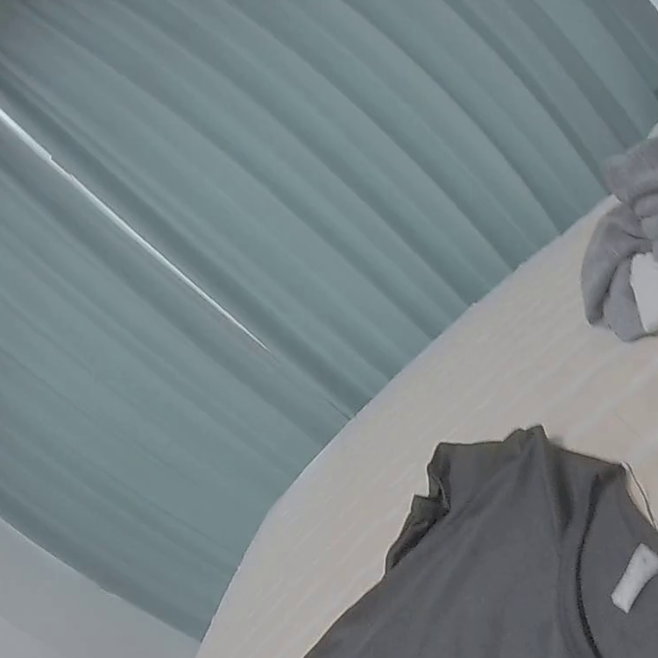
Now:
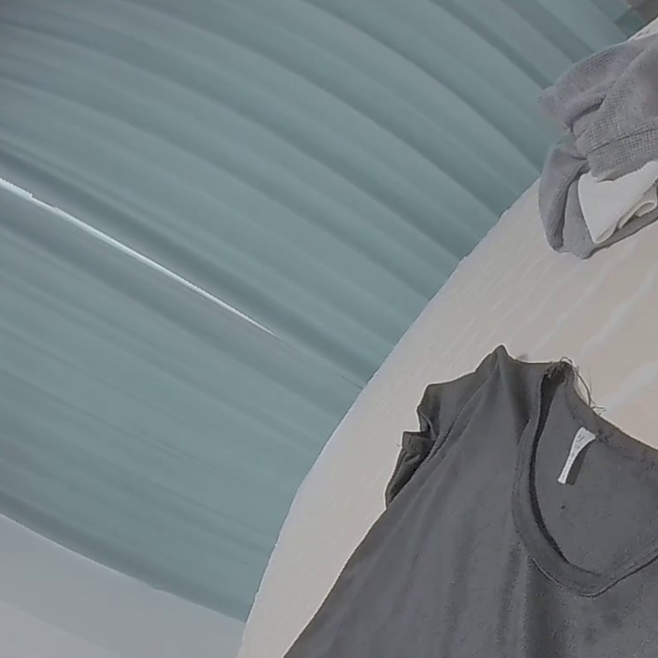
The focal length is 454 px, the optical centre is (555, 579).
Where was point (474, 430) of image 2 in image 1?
[500, 511]
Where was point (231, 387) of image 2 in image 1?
[215, 395]
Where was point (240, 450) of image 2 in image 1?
[214, 460]
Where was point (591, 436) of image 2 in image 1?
[657, 562]
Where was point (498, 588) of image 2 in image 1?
out of view
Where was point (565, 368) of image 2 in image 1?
[619, 470]
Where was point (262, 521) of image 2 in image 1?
[225, 536]
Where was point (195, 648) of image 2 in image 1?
out of view
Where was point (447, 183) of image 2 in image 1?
[465, 225]
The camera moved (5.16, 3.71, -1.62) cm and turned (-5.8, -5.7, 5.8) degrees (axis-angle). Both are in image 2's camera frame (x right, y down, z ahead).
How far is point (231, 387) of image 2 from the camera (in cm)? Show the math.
Match in image 1: (215, 395)
Lens distortion: too large to triangulate
Depth by eye ~ 143.9 cm
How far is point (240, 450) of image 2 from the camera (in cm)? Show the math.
Match in image 1: (214, 460)
Lens distortion: too large to triangulate
Depth by eye ~ 163.8 cm
